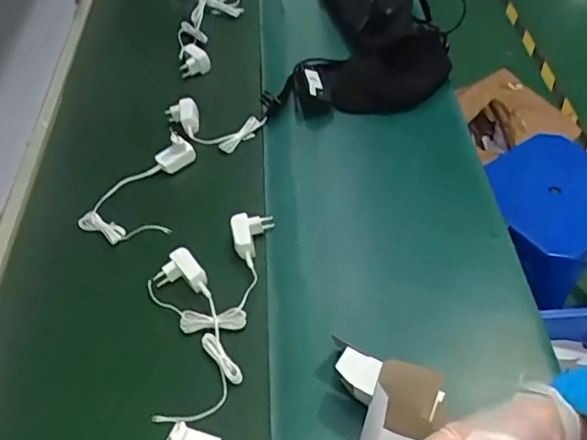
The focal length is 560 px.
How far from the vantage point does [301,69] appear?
1.030 metres

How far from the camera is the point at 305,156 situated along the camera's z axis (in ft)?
3.405

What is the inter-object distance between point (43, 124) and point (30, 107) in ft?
0.138

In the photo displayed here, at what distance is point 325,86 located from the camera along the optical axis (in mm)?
1018

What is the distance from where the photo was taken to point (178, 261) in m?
0.777

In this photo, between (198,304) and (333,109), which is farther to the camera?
(333,109)

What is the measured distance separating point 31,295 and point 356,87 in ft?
2.066

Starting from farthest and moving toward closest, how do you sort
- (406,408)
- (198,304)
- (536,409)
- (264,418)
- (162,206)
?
(162,206) → (198,304) → (264,418) → (406,408) → (536,409)

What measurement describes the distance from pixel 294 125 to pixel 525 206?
1.719 feet

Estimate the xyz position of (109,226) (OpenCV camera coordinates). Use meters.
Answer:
(-0.287, 0.010, 0.872)

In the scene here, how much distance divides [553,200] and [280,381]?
78.1 cm

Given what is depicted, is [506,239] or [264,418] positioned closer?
[264,418]

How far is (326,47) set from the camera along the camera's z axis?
1.263 m

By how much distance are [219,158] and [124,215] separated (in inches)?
7.29

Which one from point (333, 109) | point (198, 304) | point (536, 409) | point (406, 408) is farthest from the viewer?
point (333, 109)

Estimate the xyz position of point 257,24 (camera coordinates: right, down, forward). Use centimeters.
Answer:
(-8.4, -44.7, 127.7)

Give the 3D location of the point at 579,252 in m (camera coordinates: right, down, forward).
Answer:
(0.573, 0.065, 1.115)

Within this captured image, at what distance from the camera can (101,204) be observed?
2.929ft

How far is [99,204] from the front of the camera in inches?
35.10

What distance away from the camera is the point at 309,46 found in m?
1.269

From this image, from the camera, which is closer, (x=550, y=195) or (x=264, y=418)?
(x=264, y=418)

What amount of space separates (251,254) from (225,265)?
40 mm

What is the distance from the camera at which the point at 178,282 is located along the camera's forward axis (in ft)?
2.576
